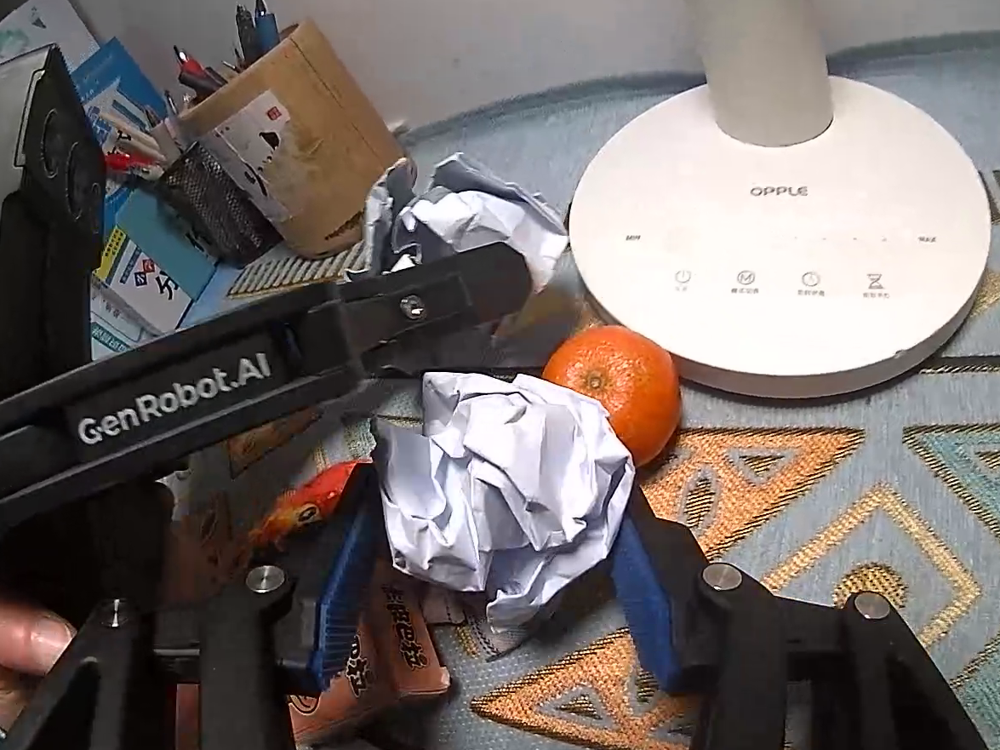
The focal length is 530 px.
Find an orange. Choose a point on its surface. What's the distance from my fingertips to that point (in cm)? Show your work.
Where the fingertips would meet: at (490, 486), depth ~ 12.9 cm
Orange: at (620, 390), depth ~ 12.4 cm
Forward = object depth - fingertip depth = 12.4 - 12.9 = -0.5 cm
Right of the fingertips ~ 3.2 cm
Down from the fingertips ~ -2.5 cm
Distance = sqrt(forward**2 + right**2 + down**2) = sqrt((-0.5)**2 + 3.2**2 + (-2.5)**2) = 4.1 cm
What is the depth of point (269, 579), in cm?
7.5
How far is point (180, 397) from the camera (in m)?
0.067
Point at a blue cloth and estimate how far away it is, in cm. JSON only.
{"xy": [905, 505], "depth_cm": 9.5}
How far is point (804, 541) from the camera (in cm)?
10.5
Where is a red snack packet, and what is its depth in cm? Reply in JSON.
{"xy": [387, 657], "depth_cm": 11.0}
